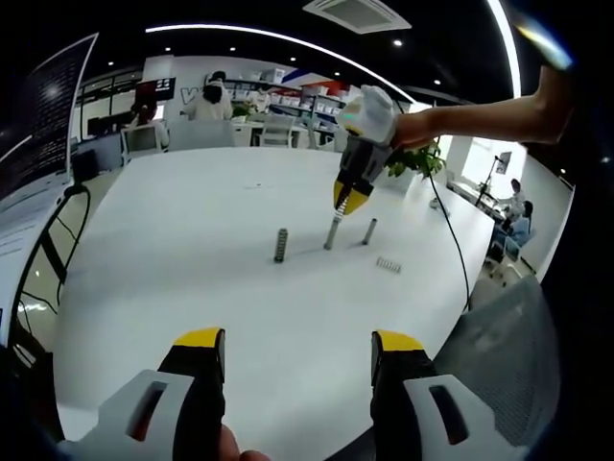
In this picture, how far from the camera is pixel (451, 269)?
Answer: From the lens, pixel (451, 269) is about 0.406 metres away.
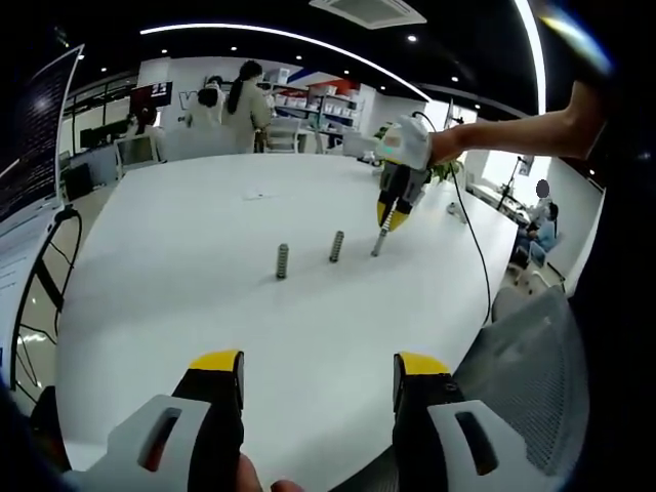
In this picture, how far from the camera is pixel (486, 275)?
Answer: From the lens, pixel (486, 275) is about 0.452 metres away.
